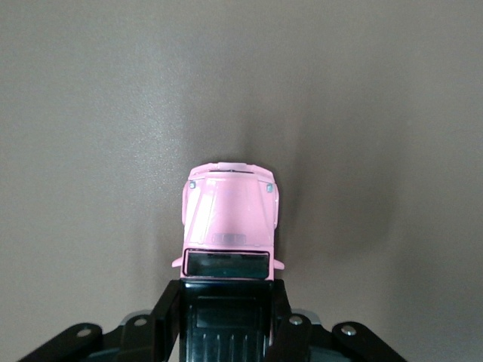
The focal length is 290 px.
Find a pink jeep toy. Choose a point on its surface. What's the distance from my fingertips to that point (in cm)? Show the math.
Where the fingertips would meet: pixel (225, 294), depth ≈ 16.4 cm
Pink jeep toy: pixel (230, 199), depth ≈ 14.4 cm
Ahead = object depth - fingertip depth = 14.4 - 16.4 = -2.0 cm
Right of the fingertips ≈ 0.4 cm
Down from the fingertips ≈ -5.5 cm
Distance = √(ahead² + right² + down²) = √((-2.0)² + 0.4² + (-5.5)²) = 5.9 cm
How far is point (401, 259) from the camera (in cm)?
18.6
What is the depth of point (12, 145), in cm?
16.5
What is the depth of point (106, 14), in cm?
15.8
